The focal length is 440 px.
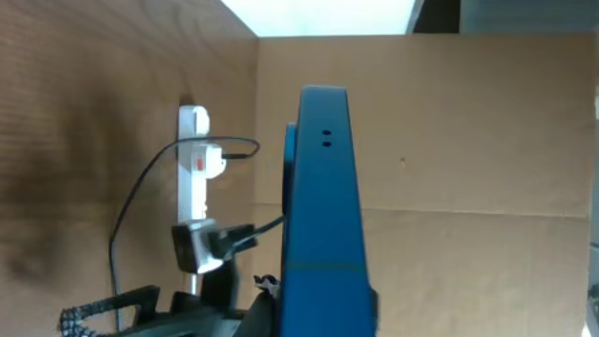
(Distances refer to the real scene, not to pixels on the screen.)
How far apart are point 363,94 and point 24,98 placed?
0.74 metres

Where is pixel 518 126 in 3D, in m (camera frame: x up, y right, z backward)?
(0.092, 0.474, -0.925)

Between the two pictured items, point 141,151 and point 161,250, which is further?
point 161,250

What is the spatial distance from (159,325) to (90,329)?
0.10 meters

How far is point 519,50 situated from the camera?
912 mm

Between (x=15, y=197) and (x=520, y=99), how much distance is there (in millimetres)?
922

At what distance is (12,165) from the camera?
350 mm

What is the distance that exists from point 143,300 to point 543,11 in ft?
9.98

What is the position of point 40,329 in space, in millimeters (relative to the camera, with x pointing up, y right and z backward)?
(-142, -228, -388)

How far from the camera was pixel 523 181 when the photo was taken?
0.93 m

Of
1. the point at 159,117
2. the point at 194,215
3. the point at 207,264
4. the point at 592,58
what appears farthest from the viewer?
the point at 592,58

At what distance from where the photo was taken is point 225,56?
83.3cm

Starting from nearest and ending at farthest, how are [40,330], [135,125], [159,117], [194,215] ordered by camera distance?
[40,330] < [135,125] < [159,117] < [194,215]

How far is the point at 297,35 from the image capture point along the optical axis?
101.9 centimetres

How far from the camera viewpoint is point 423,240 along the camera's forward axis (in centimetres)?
98.9

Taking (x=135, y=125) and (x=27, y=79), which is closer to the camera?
(x=27, y=79)

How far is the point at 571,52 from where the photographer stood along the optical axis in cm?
89.1

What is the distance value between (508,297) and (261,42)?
0.82 m

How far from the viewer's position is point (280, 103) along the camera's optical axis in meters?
1.04

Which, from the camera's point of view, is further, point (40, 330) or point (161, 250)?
point (161, 250)

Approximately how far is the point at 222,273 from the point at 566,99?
0.87 metres

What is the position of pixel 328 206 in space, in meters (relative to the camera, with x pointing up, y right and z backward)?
(-0.008, 0.006, -0.087)

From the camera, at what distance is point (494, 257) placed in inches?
37.72
